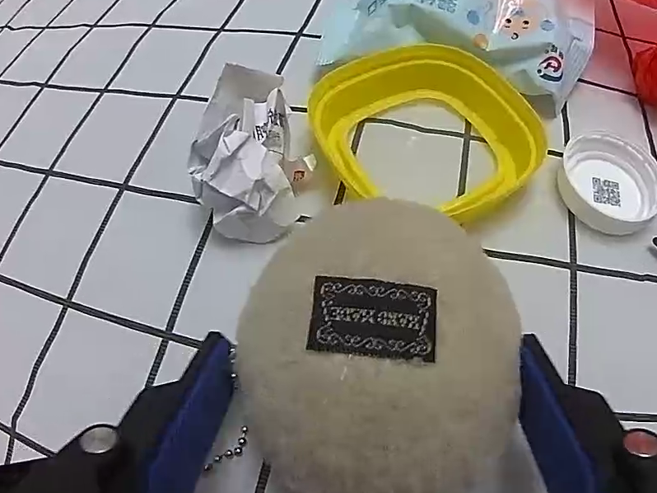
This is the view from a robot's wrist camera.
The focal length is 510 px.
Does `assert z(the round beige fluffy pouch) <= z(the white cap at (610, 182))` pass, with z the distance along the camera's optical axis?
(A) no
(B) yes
B
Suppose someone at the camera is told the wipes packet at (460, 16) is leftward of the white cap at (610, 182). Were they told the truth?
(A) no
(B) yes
B
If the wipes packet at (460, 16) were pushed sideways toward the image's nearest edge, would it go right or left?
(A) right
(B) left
A
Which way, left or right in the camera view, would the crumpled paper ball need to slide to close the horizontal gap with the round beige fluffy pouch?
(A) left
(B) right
B
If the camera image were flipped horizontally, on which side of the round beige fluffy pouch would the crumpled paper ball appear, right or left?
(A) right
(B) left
A
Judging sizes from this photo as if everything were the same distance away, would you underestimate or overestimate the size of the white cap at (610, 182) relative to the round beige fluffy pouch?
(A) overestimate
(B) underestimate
B
